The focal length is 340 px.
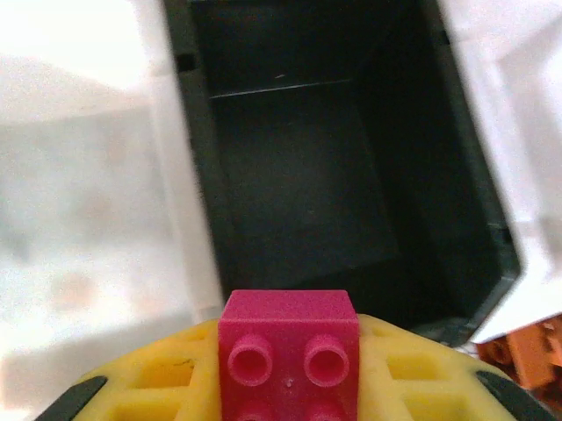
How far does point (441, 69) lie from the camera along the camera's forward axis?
149 millimetres

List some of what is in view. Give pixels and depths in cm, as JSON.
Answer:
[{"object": "magenta brick", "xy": [287, 346], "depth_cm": 7.2}, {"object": "black tray", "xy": [299, 183], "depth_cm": 20.5}]

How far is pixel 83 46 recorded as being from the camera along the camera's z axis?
0.462ft

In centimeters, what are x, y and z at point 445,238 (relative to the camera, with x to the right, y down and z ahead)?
(8.1, 1.4, 17.1)

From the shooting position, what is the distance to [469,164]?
145mm

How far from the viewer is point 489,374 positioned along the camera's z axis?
0.201ft

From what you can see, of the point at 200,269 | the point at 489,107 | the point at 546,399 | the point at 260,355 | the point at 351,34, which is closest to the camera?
the point at 260,355

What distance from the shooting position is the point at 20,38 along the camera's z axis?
0.433 feet

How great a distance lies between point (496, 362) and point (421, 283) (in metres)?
0.07

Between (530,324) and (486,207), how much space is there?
3.84 inches

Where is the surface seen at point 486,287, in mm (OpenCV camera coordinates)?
(90, 34, 151)

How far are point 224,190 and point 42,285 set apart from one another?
0.403 ft

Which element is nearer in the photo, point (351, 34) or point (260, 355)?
point (260, 355)

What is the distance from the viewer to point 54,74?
159 millimetres

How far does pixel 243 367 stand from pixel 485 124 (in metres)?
0.14

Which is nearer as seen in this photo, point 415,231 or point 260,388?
point 260,388

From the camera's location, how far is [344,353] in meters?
0.07

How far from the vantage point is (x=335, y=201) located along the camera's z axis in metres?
0.21
